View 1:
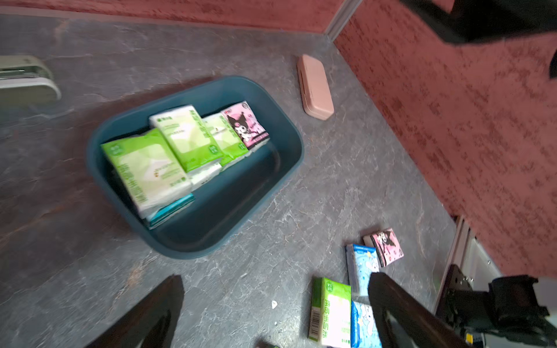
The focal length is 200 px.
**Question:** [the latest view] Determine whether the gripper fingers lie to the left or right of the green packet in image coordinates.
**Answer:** right

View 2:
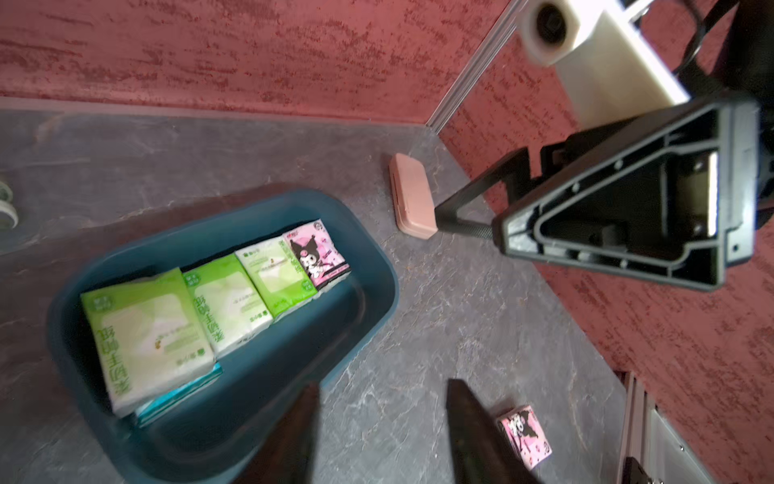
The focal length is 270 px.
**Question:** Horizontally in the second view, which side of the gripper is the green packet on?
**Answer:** left

